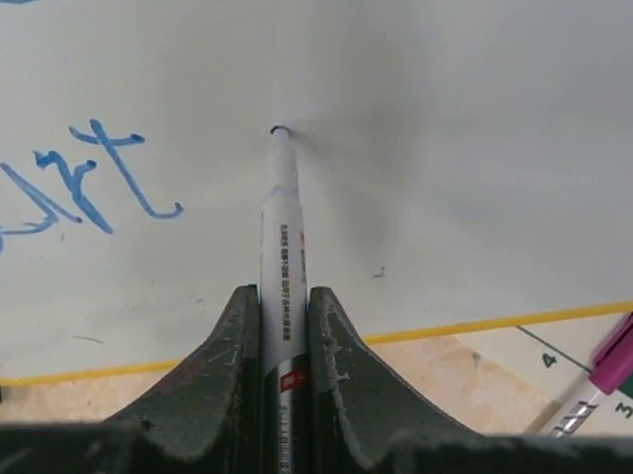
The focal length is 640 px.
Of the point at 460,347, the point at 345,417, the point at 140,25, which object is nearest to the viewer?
the point at 345,417

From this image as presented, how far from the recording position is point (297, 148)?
0.179 meters

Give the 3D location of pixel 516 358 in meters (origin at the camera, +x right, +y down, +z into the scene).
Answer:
(0.087, 0.053, 0.278)

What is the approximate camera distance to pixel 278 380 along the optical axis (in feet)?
0.300

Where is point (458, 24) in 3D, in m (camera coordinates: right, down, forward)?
(0.033, -0.049, 0.145)

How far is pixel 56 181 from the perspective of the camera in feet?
0.628

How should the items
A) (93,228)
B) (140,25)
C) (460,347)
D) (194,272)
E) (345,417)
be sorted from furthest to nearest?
1. (460,347)
2. (194,272)
3. (93,228)
4. (140,25)
5. (345,417)

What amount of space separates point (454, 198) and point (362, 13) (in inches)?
2.85

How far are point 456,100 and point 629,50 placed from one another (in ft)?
0.138

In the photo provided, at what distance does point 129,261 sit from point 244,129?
0.079 meters

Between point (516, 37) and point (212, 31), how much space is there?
0.235ft

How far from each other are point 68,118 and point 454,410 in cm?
20.4

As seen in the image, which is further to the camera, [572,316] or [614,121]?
[572,316]

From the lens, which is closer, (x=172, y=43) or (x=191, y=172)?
(x=172, y=43)

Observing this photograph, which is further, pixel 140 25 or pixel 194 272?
pixel 194 272

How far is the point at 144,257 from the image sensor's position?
8.78 inches

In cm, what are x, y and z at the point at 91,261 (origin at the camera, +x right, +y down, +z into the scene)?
(-8.0, 0.9, 22.6)

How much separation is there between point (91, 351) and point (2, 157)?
122mm

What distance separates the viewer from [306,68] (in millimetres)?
156

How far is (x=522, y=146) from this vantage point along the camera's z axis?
0.177 metres

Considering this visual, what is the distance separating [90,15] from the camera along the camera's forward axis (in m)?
0.144

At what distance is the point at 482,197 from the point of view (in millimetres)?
195

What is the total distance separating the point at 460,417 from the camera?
285mm
